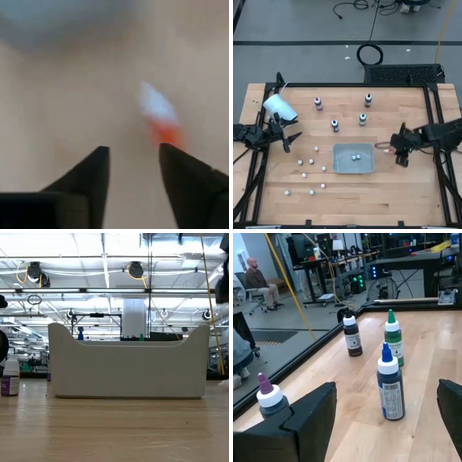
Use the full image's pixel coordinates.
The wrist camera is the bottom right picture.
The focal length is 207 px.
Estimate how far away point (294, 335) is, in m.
3.047
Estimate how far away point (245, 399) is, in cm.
38.3
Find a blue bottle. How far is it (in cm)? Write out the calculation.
Location: (388, 386)
Edges: (377, 382), (401, 380)
Span in pixels = sqrt((401 - 377)^2 + (382 - 380)^2) = 24 px
Physical span ≈ 3.3 cm
Depth = focal length * physical span / span in pixels = 207 * 3.3 / 24 = 28.5 cm
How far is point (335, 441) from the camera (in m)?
0.289
